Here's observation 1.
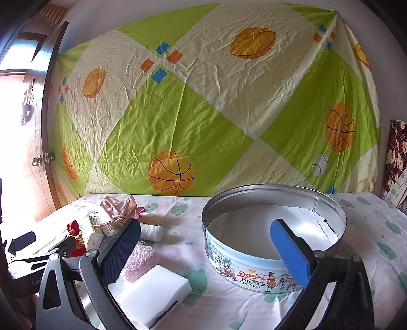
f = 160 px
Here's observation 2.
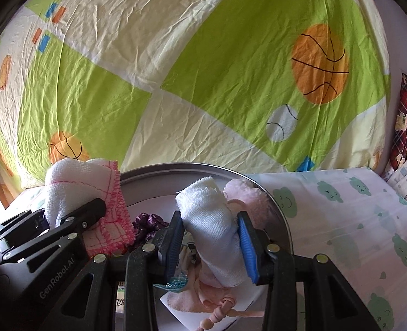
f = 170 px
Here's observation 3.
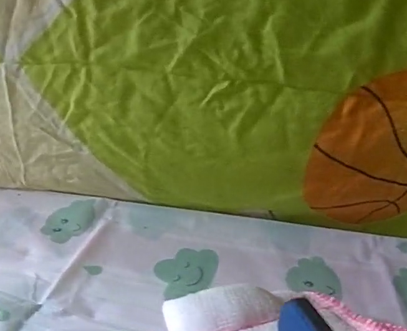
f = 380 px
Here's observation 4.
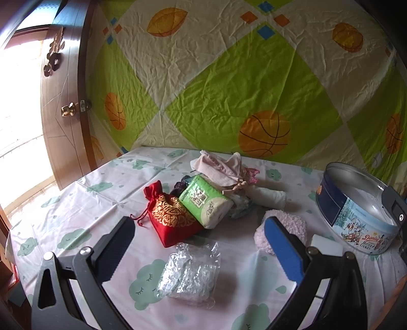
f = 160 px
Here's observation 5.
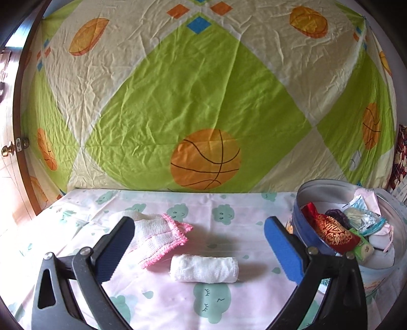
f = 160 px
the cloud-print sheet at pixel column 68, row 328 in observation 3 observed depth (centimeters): 20.4
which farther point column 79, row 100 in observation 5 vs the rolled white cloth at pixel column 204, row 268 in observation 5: point column 79, row 100 in observation 5
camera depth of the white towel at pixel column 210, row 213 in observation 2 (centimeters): 10.6
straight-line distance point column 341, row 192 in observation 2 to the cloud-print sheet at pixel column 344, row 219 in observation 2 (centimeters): 7.4
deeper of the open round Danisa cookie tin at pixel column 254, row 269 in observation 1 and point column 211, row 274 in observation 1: point column 211, row 274 in observation 1
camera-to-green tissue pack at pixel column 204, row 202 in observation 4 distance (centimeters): 20.8
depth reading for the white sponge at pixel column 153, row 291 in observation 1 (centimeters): 13.9
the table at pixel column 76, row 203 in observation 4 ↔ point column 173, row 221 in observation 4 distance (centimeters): 23.8
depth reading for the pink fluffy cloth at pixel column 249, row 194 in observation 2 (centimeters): 15.4
